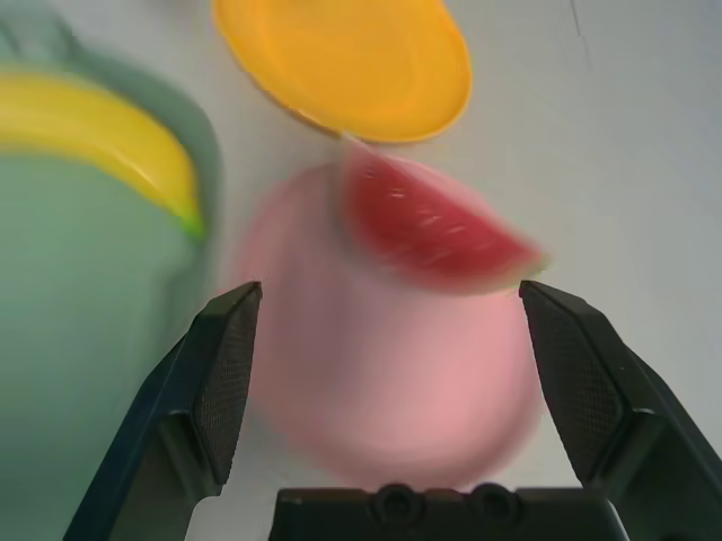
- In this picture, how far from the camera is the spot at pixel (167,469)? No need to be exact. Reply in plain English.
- Maybe 3 inches.
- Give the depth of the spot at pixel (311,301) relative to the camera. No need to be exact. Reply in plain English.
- I'd estimate 9 inches.
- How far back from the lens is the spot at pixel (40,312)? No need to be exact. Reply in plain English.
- I'd say 8 inches.
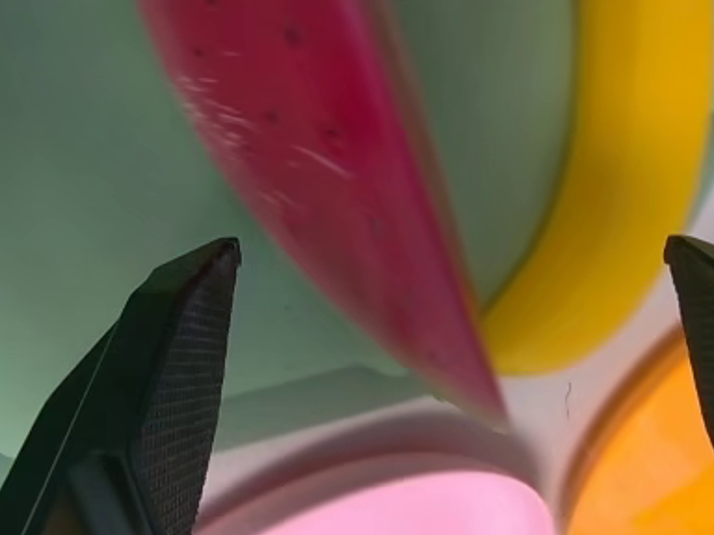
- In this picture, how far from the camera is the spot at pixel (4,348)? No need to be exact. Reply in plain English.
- Maybe 6 inches.
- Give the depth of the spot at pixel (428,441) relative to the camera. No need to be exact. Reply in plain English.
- I'd estimate 10 inches.
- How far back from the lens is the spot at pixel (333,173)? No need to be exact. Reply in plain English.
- I'd say 5 inches.
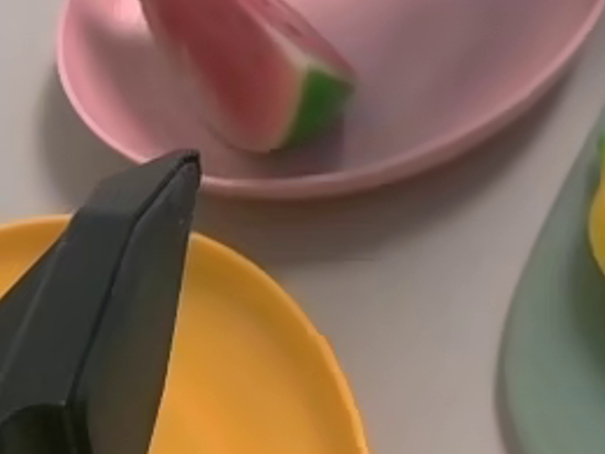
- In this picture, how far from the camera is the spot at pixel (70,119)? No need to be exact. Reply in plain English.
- Maybe 13 inches.
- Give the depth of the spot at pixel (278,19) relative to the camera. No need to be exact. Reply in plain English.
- I'd estimate 10 inches.
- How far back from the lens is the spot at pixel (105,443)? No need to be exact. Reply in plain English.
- I'd say 4 inches.
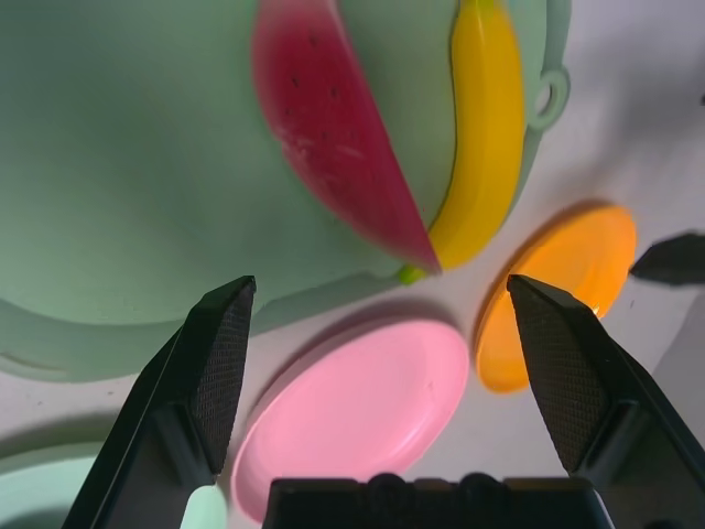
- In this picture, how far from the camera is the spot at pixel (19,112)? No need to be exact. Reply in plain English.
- Maybe 6 inches.
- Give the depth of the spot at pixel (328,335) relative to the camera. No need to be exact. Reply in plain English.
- I'd estimate 10 inches.
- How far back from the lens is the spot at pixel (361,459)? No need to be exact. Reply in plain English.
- I'd say 13 inches.
